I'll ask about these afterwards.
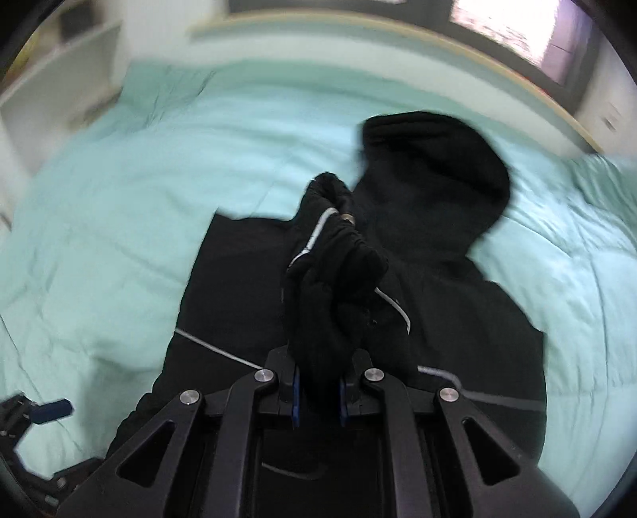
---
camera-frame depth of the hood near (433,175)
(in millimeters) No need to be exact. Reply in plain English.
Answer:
Approximately 361 mm.
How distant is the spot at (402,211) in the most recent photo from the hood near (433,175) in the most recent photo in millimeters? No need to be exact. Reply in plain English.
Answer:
The distance is about 104 mm.
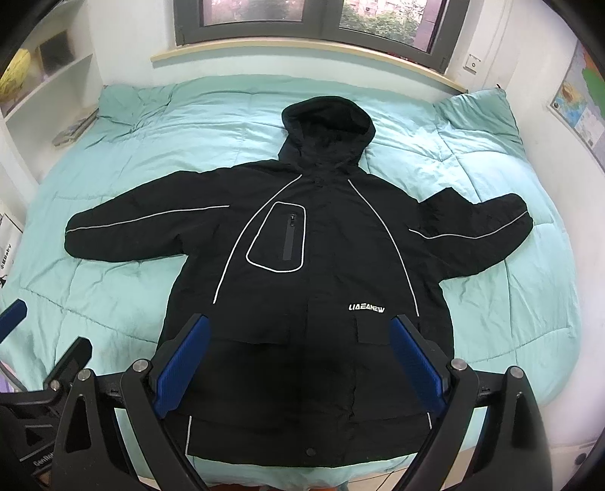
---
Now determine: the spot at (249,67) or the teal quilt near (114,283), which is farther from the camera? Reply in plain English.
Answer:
That would be the spot at (249,67).
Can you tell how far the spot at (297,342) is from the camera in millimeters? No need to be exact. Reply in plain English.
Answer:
330 mm or so.
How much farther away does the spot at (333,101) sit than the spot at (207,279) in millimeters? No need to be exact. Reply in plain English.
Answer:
Approximately 178 mm.
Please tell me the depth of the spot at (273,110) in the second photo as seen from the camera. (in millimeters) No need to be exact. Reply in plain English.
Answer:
693 mm or so.
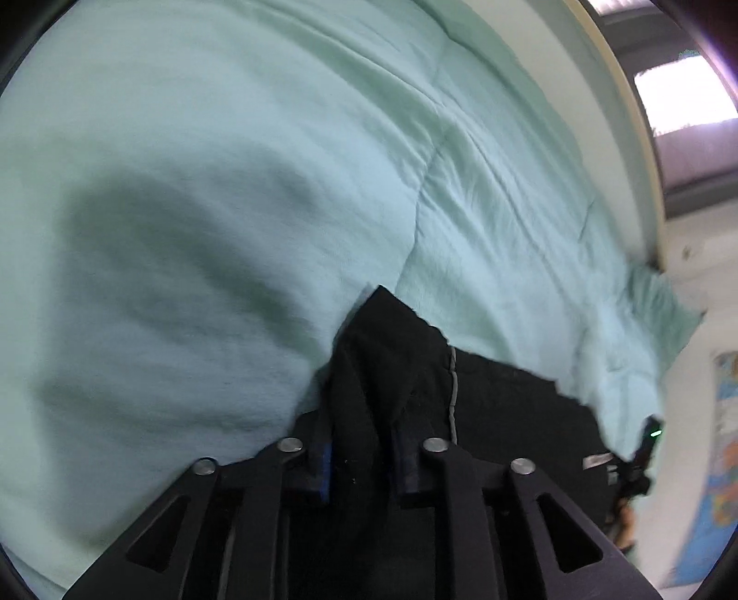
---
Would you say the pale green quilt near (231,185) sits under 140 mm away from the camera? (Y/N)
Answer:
Y.
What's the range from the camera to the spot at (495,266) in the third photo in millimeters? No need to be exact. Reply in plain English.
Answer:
I'd estimate 184 mm.
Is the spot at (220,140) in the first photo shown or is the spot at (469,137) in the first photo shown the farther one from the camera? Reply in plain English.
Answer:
I'd go with the spot at (220,140) in the first photo shown.
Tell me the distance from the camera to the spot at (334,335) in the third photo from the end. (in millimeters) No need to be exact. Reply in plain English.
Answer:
85 mm from the camera.
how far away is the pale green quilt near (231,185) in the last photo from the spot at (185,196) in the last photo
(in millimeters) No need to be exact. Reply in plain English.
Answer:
About 18 mm, straight-line.
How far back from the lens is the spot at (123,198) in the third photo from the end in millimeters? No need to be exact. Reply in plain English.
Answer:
389 mm from the camera.
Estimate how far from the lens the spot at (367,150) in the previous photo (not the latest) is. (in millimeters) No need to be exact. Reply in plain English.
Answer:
About 658 mm.
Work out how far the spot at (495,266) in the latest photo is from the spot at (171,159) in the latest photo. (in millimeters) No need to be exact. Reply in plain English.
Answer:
About 197 mm, straight-line.
